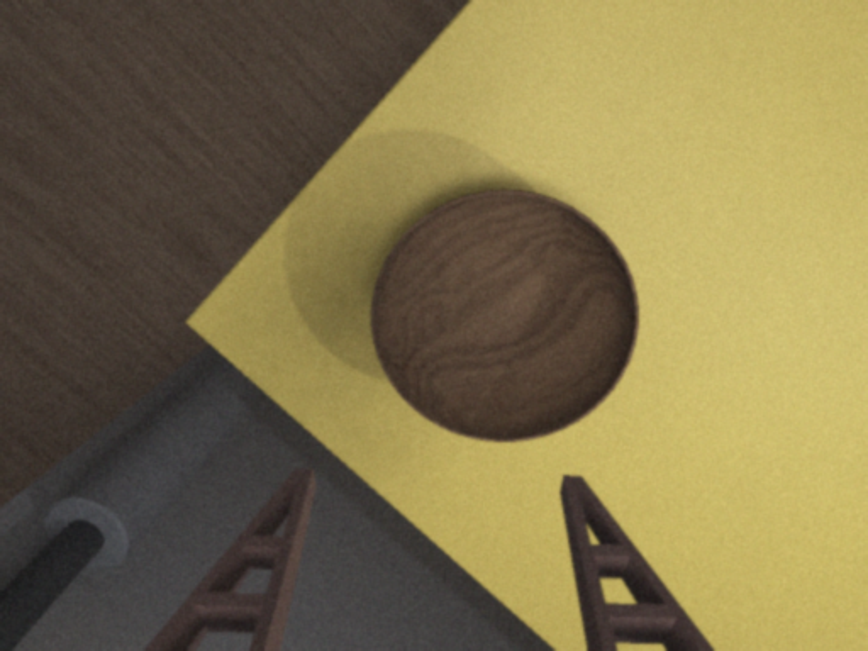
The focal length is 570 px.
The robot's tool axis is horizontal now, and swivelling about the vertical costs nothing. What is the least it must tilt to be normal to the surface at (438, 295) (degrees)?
64°
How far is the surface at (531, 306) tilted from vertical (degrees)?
90°
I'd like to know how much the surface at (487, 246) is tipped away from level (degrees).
24°
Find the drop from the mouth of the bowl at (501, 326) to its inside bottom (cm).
6.6 centimetres
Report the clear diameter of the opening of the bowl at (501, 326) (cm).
18.6 centimetres
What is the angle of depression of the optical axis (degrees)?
69°
